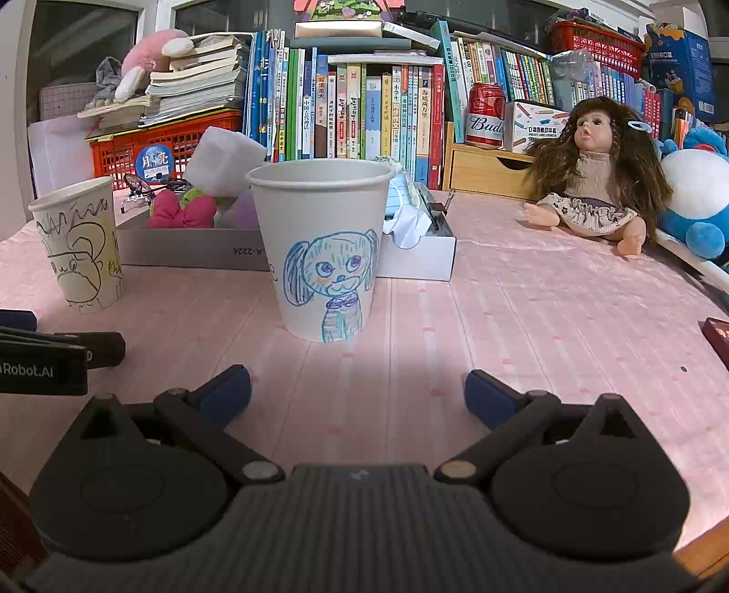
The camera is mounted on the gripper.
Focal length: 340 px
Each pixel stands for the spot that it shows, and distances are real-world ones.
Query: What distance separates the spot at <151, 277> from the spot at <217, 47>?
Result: Somewhere around 49.8 cm.
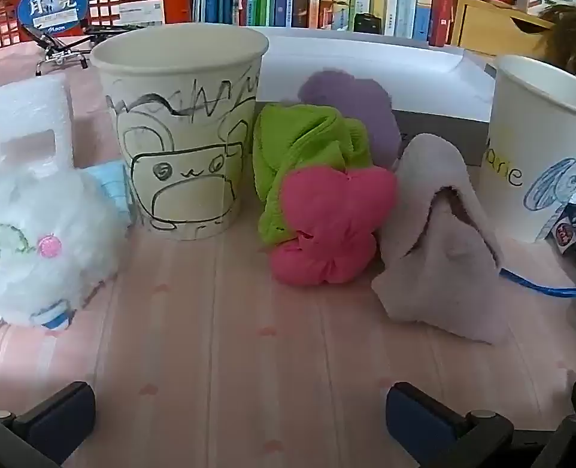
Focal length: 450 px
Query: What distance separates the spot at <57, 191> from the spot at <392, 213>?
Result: Somewhere around 13.3 cm.
